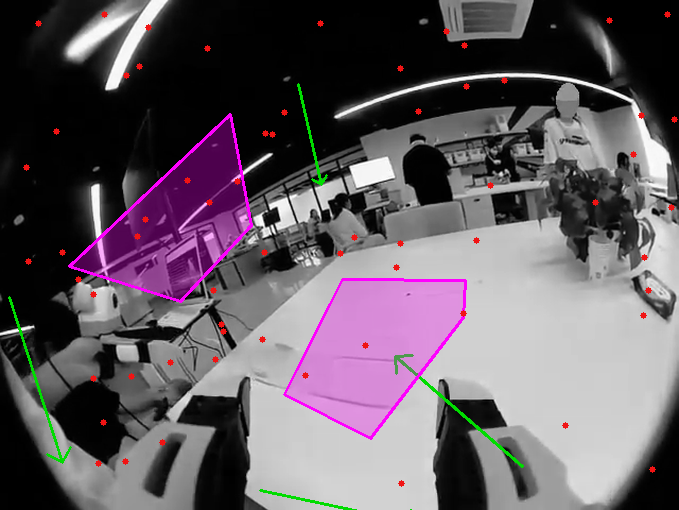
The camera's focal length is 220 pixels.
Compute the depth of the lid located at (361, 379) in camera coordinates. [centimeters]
37 centimetres.
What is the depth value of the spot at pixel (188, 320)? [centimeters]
58 centimetres.
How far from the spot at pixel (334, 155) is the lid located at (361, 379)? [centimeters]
496 centimetres.
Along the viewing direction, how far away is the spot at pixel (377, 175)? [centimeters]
261 centimetres.
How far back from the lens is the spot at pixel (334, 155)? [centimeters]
448 centimetres.
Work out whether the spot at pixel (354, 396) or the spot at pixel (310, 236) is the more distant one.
The spot at pixel (310, 236).
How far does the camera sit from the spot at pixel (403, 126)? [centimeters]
377 centimetres.
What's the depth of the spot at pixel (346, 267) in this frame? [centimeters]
106 centimetres.
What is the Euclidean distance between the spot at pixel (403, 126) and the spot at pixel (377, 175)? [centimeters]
228 centimetres.
